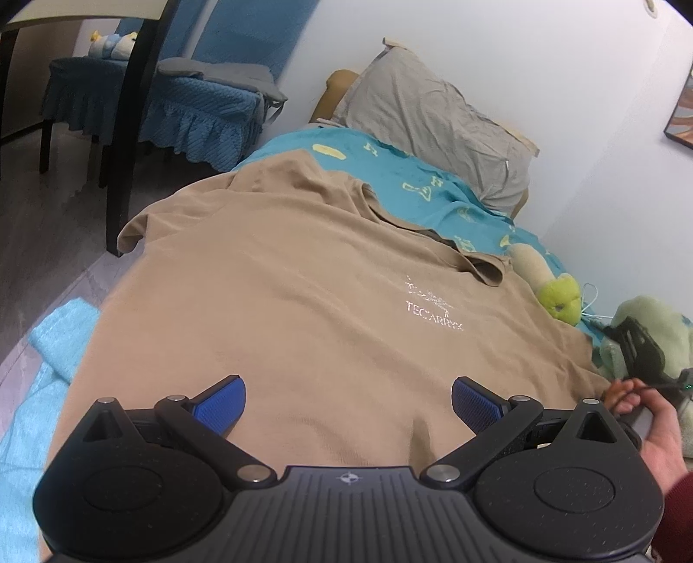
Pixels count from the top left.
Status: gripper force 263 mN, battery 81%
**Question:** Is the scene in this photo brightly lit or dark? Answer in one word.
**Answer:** Bright

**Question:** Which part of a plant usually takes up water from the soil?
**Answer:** The roots

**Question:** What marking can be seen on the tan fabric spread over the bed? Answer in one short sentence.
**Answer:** It has a small design of white lettering on it.

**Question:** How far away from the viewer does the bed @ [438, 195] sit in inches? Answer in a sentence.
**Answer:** The bed @ [438, 195] has a depth from the camera of 26.7 inches.

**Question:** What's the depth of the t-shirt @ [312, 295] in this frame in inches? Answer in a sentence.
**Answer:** By my estimate, the t-shirt @ [312, 295] is 8.7 inches from the camera.

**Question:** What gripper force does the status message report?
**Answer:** 263 mN

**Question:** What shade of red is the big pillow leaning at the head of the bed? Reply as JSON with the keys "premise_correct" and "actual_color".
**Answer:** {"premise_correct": false, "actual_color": "grey"}

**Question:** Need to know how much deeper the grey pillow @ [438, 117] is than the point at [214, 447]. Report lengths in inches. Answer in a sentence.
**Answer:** In this image, the grey pillow @ [438, 117] is behind the point at [214, 447] by roughly 30.7 inches.

